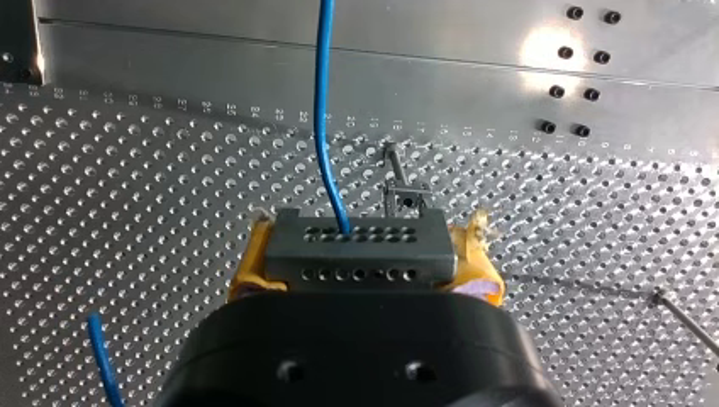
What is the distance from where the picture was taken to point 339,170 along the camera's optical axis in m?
0.474

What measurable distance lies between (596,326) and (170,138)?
18.29 inches

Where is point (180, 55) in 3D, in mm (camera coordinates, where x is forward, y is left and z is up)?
(435, 153, 138)

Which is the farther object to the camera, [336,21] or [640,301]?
[640,301]

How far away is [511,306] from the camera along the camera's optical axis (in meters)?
0.529

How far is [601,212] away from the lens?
0.489 meters

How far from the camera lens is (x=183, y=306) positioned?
1.736 feet

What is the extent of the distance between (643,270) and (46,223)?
0.587 m

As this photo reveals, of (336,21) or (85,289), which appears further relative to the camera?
(85,289)

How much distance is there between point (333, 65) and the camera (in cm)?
43.7

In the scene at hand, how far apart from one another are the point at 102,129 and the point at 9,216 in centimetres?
13.5

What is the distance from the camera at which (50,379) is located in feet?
1.858

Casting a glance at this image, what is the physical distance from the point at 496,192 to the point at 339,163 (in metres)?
0.149

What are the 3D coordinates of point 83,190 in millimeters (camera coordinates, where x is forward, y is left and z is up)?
(482, 261, 25)

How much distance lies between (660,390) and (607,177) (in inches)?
10.68

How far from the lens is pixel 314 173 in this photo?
0.475 metres

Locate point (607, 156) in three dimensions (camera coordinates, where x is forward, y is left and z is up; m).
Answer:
(0.467, -0.224, 0.055)

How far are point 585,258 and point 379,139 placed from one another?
0.239 m

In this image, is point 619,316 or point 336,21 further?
point 619,316

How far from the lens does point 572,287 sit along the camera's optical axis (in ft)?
1.708

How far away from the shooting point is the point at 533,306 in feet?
1.735
